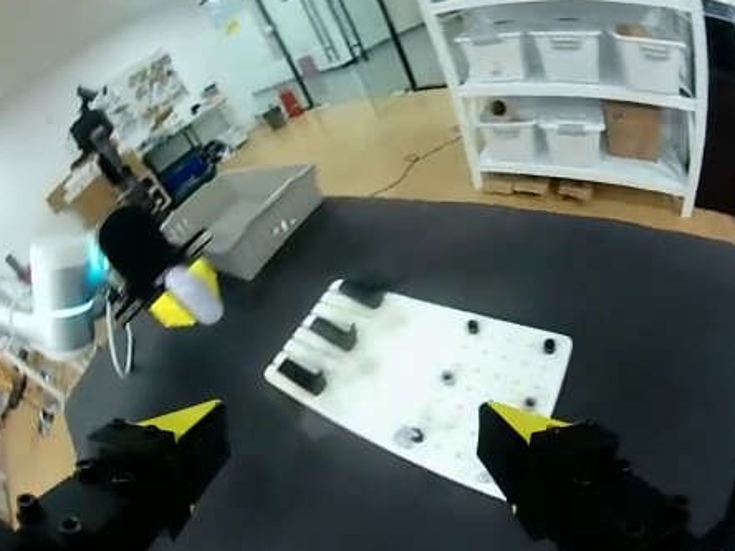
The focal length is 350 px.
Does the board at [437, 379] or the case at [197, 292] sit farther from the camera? the board
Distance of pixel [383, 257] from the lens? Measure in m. ~0.471 m
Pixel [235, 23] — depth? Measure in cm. ~361.0 cm
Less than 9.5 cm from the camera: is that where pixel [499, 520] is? no
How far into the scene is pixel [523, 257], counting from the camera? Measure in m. ~0.382 m
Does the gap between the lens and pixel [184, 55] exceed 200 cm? yes
